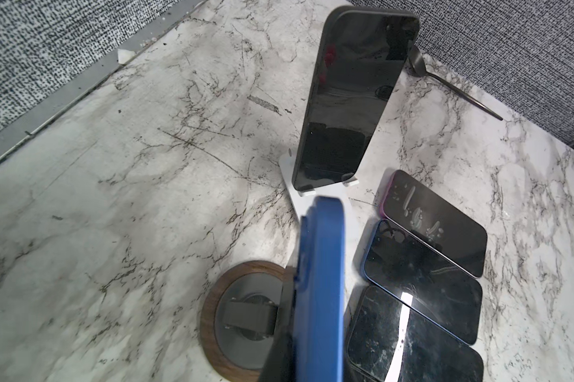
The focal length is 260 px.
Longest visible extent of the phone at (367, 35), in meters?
0.144 m
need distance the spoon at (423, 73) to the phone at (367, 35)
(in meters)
0.334 m
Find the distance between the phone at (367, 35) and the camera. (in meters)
0.164 m
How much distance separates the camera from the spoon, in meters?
0.442 m
